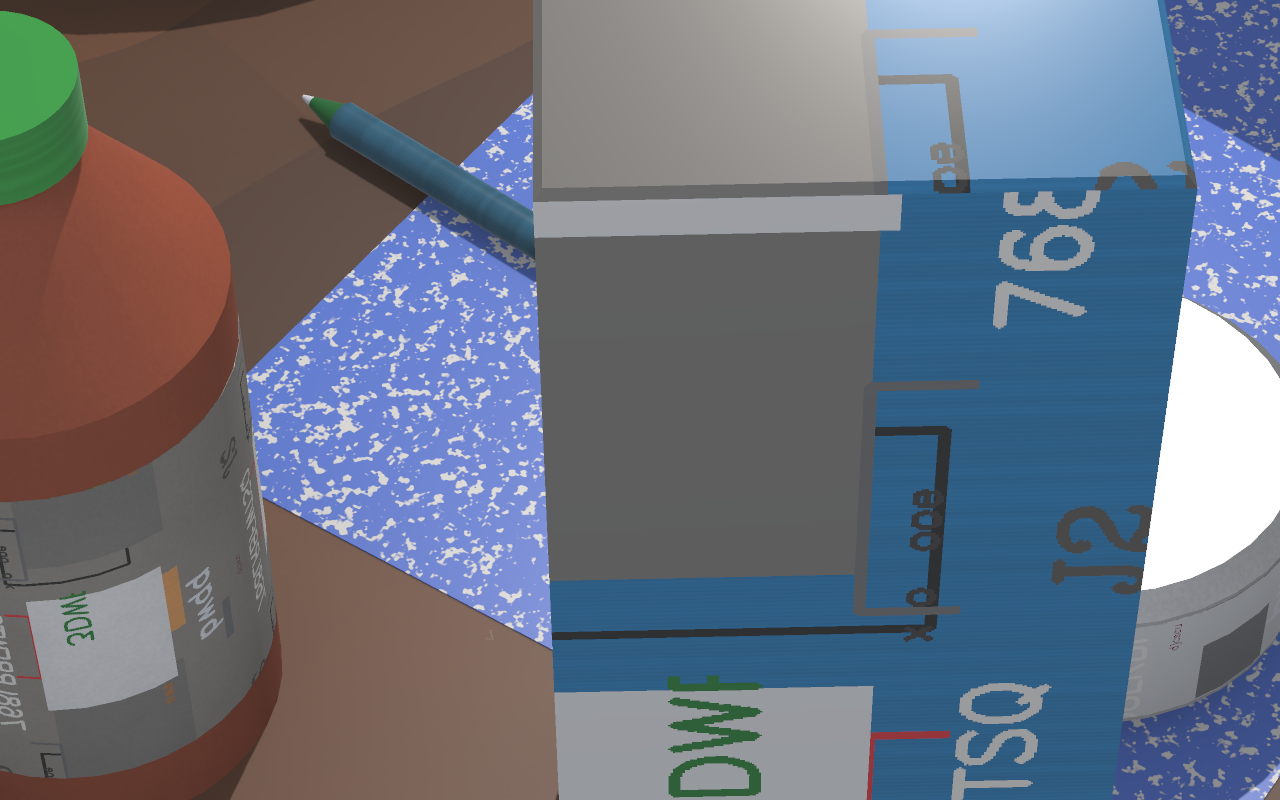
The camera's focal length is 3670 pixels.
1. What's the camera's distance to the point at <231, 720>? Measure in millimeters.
638
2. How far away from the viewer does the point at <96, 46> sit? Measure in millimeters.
776
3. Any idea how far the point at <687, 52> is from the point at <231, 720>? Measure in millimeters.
344
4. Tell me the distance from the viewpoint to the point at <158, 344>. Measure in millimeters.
571
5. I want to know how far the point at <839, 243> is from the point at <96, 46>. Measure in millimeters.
491
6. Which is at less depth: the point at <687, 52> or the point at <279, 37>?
point at <687, 52>
